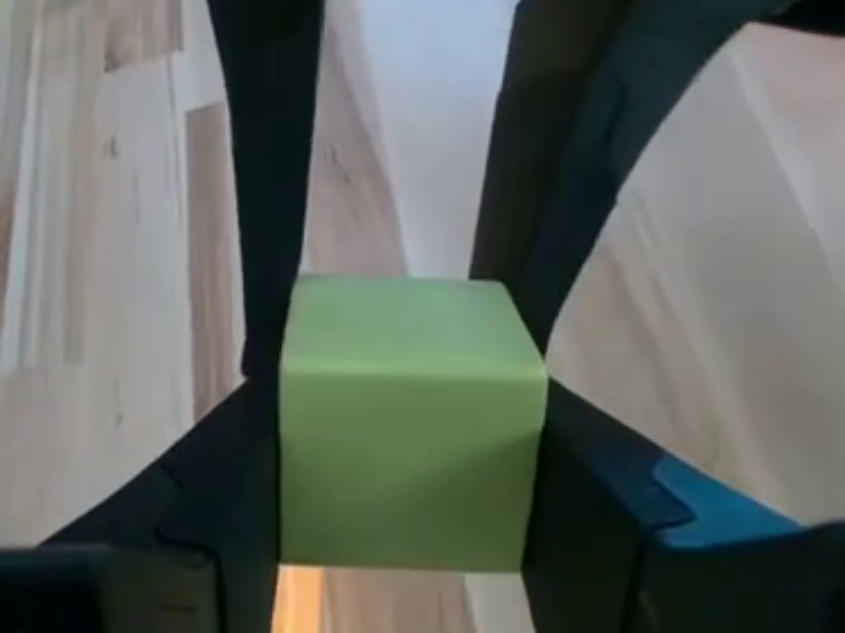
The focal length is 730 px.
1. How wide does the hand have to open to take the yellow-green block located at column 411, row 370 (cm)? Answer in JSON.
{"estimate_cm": 3.0}
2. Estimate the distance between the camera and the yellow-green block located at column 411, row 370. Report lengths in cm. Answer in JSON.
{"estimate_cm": 8.4}
